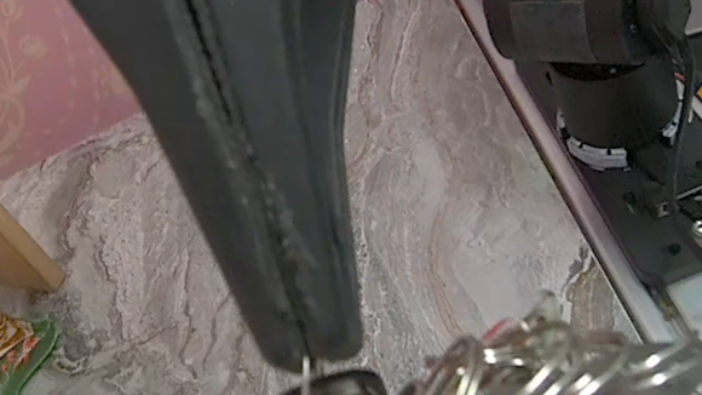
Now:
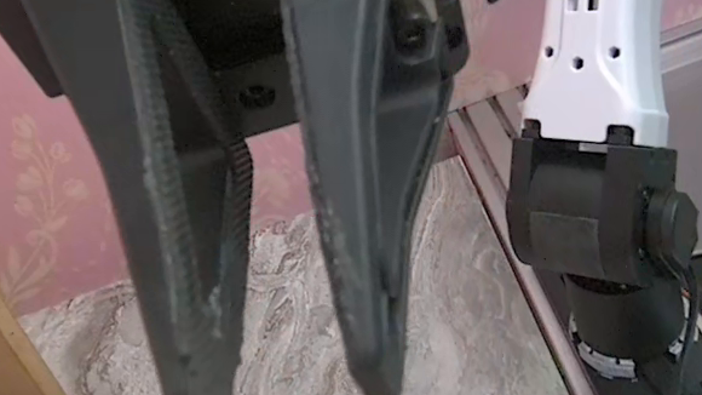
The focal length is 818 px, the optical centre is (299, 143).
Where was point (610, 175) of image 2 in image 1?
out of view
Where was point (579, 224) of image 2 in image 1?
[563, 8]
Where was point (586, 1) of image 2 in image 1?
out of view
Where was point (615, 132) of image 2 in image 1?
out of view
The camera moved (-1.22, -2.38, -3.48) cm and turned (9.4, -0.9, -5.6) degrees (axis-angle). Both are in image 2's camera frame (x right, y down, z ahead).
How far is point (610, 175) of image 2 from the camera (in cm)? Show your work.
In image 1: out of view, so can't triangulate
Depth: about 40.2 cm
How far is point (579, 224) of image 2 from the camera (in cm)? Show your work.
In image 1: (563, 8)
Lens distortion: small, but non-square pixels can throw off triangulation
Depth: about 41.4 cm
